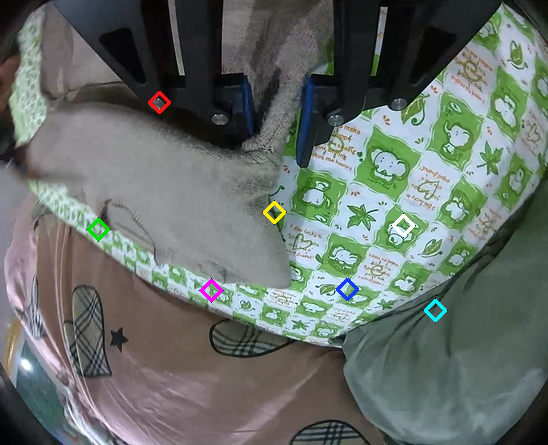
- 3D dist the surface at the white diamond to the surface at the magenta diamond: 0.263m.
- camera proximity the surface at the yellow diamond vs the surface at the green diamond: The surface at the yellow diamond.
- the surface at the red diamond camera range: 0.063m.
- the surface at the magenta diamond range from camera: 0.287m.
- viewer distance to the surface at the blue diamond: 0.211m.
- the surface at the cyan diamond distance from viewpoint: 0.165m.
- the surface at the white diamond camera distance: 0.154m.
